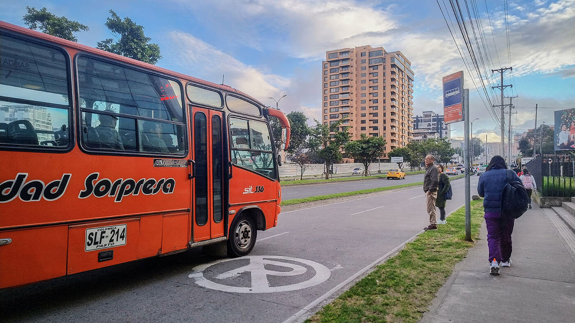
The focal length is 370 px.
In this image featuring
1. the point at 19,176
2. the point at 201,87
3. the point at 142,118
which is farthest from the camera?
the point at 201,87

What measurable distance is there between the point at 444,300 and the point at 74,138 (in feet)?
16.0

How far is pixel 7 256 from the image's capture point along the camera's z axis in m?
3.69

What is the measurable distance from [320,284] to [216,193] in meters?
2.34

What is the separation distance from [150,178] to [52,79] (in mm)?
1709

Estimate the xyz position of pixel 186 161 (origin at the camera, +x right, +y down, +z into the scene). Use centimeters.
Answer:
(-159, 0, 576)

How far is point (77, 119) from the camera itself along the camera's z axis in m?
4.39

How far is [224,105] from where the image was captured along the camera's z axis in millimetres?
6688

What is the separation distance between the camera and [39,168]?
155 inches

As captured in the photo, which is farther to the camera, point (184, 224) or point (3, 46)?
point (184, 224)

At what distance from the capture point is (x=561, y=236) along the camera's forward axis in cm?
896

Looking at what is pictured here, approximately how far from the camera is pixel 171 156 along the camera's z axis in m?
5.51

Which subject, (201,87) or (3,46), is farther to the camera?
(201,87)

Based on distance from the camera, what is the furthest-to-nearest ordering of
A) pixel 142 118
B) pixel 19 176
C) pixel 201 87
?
pixel 201 87 > pixel 142 118 > pixel 19 176

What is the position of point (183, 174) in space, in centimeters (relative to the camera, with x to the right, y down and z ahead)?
(-162, 20, 569)

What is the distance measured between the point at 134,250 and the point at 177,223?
0.79 meters

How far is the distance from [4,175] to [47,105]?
0.92 m

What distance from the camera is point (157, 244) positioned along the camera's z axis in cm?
526

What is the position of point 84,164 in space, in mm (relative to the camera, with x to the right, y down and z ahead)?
(-2425, 37, 4367)

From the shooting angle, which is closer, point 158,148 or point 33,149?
point 33,149

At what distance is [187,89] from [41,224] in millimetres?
2983

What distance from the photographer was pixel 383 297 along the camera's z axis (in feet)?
15.0

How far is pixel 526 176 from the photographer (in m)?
14.2
